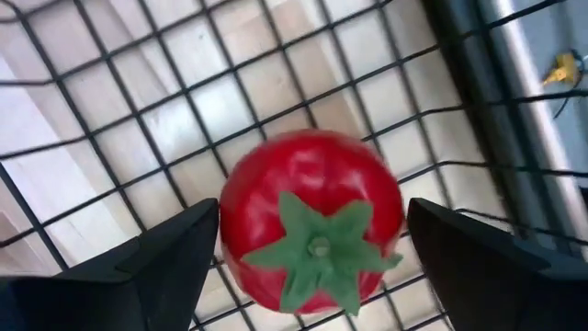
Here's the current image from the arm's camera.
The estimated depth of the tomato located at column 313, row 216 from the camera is 3.5 in.
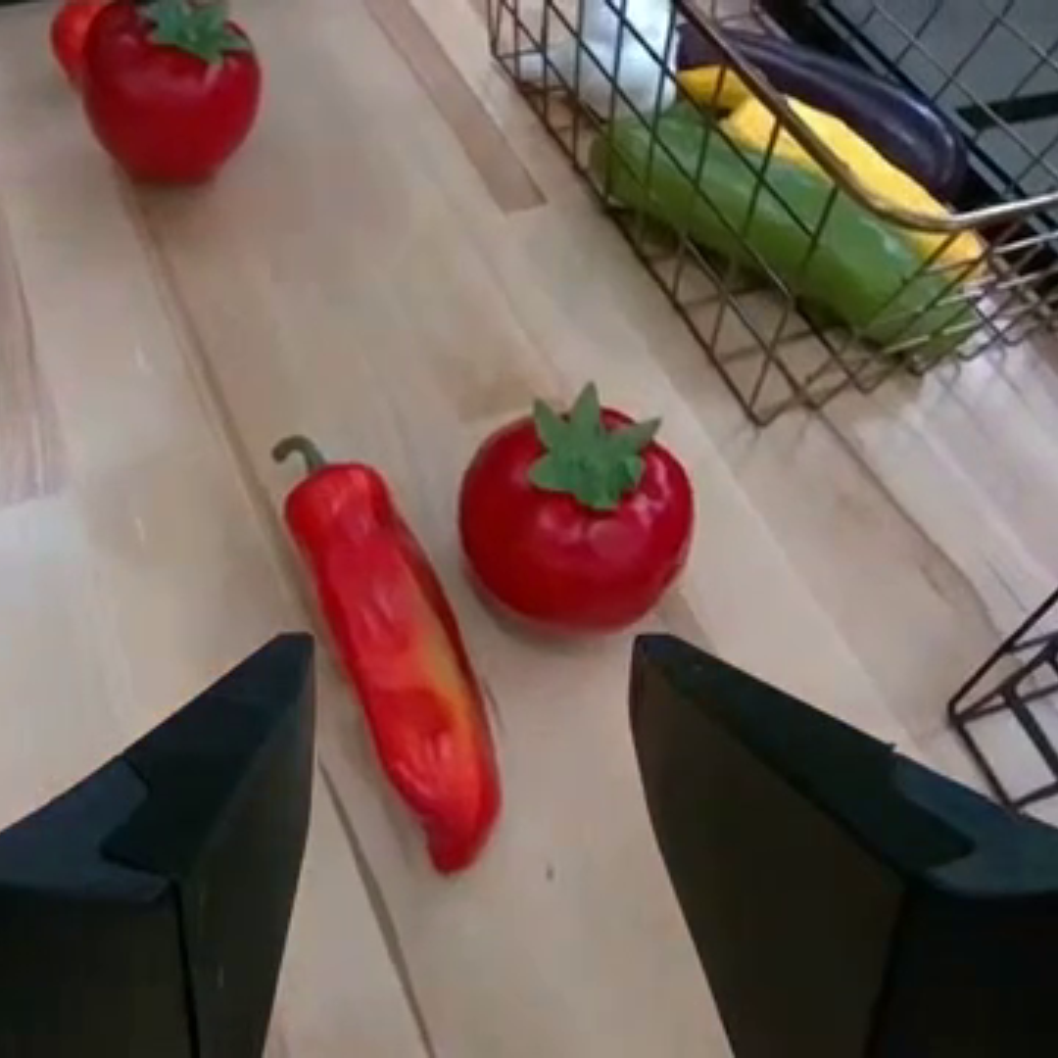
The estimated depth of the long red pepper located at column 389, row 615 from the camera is 10.6 in.
